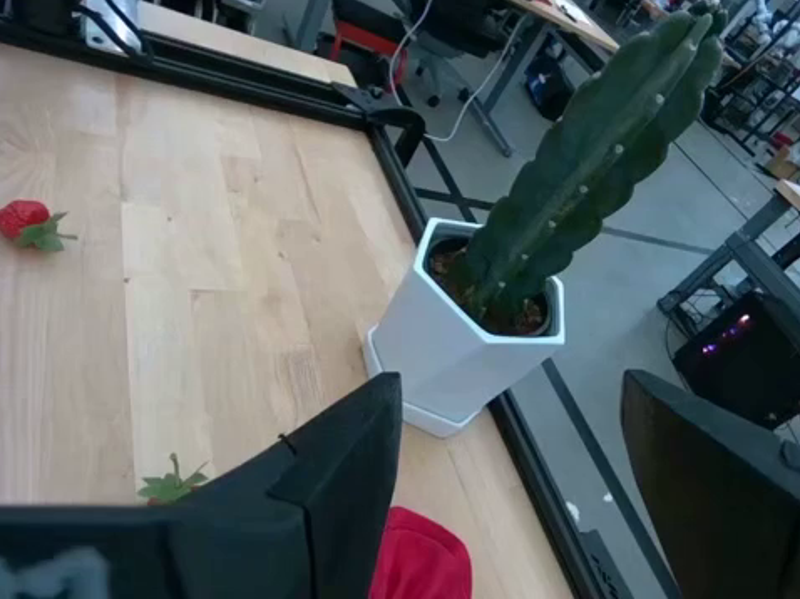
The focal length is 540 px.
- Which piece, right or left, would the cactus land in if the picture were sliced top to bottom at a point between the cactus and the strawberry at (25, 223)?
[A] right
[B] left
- [A]
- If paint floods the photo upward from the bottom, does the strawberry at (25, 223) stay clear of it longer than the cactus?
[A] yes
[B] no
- [B]
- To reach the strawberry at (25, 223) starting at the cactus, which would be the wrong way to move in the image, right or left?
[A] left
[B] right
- [B]
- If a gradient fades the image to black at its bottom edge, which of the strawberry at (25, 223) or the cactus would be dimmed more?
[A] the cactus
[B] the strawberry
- [B]
